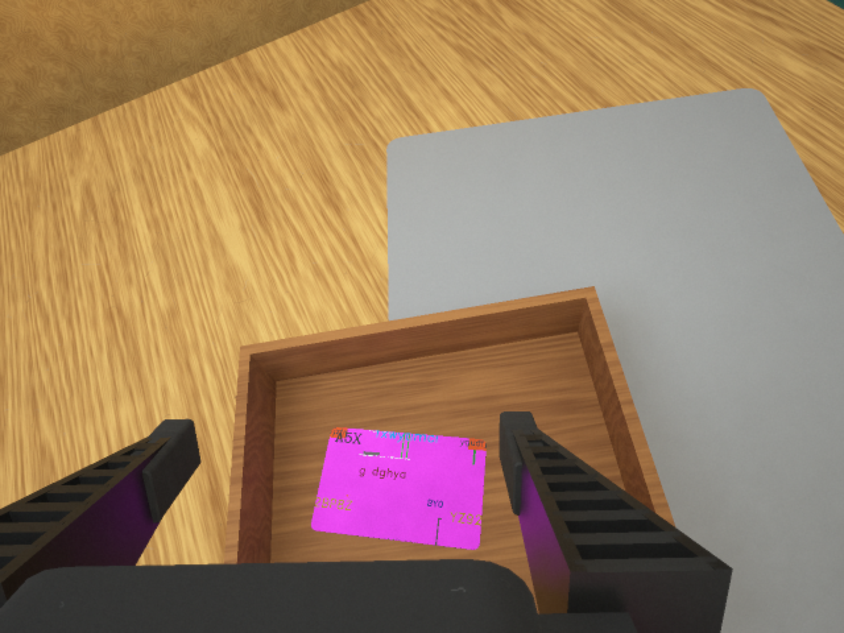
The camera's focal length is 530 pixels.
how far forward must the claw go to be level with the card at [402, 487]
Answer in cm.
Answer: 8.7 cm
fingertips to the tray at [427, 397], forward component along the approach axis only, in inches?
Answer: 4.8 in
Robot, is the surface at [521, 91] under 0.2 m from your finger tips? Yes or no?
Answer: no
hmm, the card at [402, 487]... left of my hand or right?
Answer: right
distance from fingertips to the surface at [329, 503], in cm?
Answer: 12.6 cm
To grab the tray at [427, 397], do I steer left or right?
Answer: right
